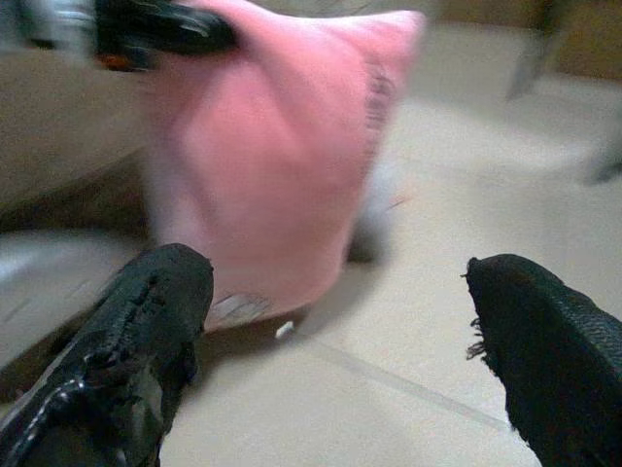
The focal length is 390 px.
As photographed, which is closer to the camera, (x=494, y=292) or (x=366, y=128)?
(x=494, y=292)

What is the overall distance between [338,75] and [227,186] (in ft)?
0.497

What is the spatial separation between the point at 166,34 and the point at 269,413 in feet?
1.557

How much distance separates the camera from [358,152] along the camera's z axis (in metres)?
0.422

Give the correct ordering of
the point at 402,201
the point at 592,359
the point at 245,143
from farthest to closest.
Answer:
1. the point at 402,201
2. the point at 245,143
3. the point at 592,359

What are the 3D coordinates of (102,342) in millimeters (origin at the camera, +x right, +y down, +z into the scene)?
(-32, 17, 61)

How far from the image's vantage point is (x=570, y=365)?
6.5cm

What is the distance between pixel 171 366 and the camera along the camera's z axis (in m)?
0.073

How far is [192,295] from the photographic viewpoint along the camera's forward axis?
0.086 m

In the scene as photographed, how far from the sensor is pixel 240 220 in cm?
41.2

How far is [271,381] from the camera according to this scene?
1.908ft

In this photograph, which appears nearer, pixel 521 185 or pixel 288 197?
pixel 288 197

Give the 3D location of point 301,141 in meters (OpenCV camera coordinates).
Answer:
(-0.010, -0.086, 0.388)

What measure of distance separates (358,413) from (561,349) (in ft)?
1.750

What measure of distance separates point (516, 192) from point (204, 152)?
725mm

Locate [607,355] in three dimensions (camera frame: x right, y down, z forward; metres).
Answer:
(0.045, 0.019, 0.061)

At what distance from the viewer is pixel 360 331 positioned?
0.634 meters

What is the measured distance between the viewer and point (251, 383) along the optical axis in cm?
58.0

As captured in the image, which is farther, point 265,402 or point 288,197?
point 265,402

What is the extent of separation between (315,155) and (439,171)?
595 millimetres

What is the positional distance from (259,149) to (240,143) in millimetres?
18

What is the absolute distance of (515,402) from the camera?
3.15 inches

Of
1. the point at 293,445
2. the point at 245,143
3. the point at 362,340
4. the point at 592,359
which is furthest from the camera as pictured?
the point at 362,340
